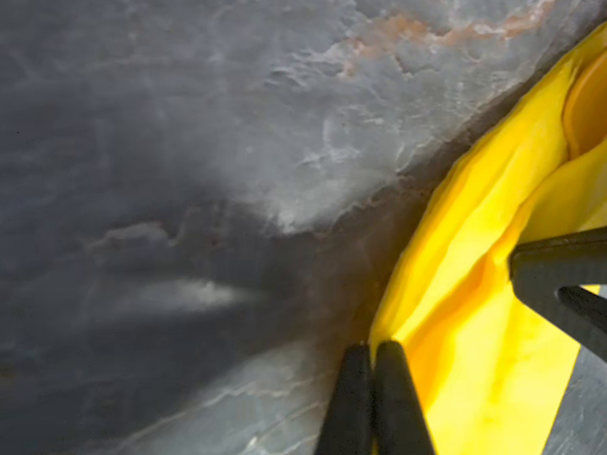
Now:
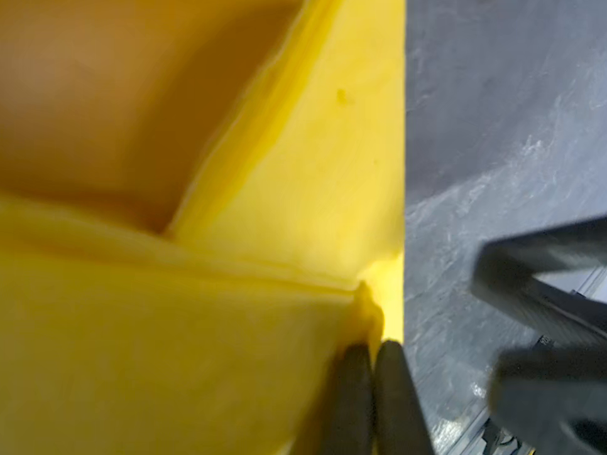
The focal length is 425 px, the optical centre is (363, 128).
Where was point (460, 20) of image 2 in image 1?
out of view
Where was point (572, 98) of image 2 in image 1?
out of view
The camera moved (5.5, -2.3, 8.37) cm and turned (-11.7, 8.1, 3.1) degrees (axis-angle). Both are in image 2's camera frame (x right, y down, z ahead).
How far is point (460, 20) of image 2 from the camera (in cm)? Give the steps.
In image 1: out of view, so can't triangulate
Depth: about 10.6 cm
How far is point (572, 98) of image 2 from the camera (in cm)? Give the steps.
In image 1: out of view, so can't triangulate
Depth: about 19.7 cm
